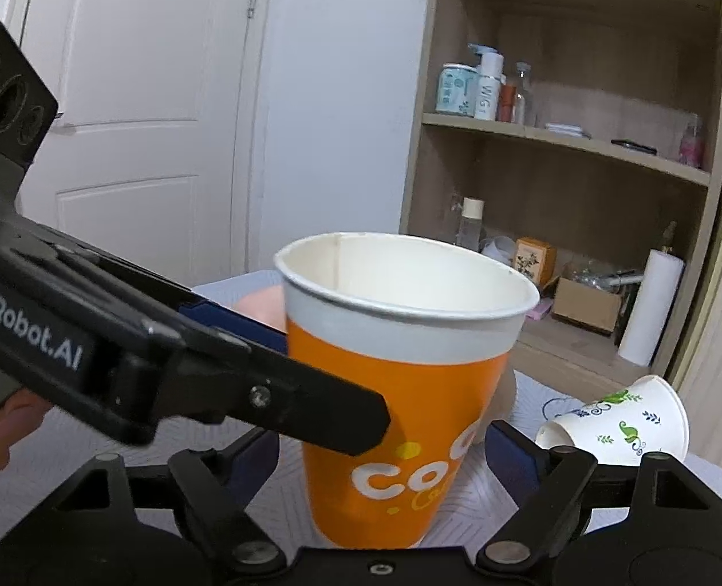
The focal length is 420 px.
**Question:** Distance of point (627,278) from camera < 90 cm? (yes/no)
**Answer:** Yes.

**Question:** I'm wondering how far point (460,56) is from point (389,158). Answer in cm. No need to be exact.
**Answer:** 47 cm.

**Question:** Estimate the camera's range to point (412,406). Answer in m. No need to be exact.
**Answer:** 0.13 m.

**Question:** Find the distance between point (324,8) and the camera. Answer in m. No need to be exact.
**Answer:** 1.15 m.

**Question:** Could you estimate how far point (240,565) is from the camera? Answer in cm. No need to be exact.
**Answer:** 5 cm.

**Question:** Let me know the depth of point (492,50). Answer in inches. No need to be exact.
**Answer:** 25 in.

